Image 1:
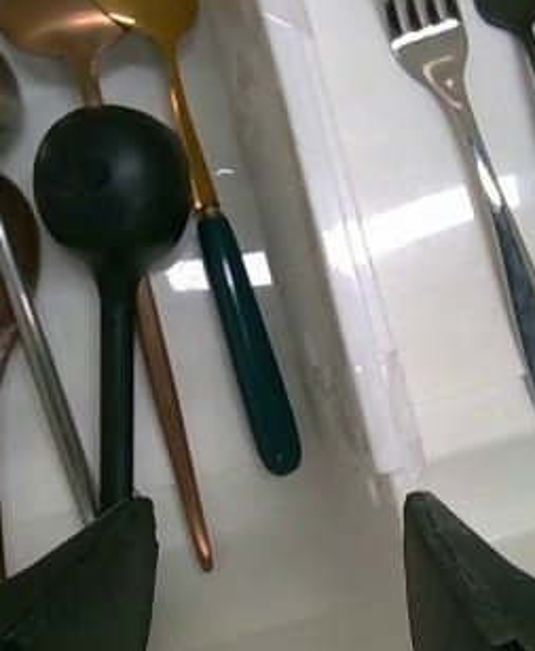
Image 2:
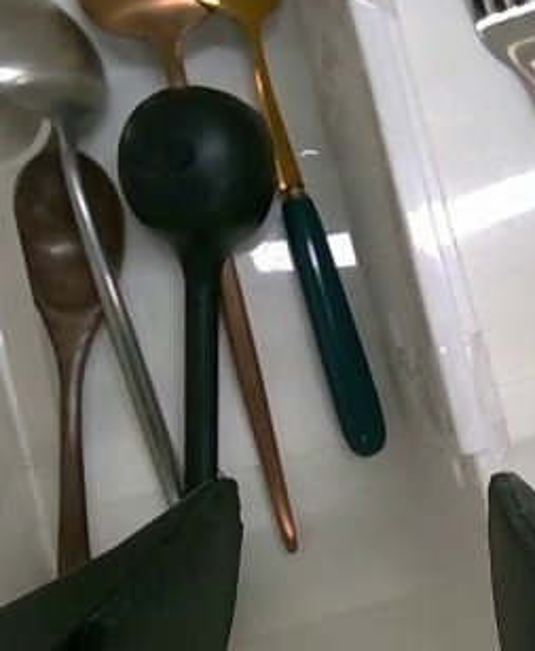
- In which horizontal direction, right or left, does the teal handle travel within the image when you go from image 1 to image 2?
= right
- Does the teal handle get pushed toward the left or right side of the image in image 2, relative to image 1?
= right
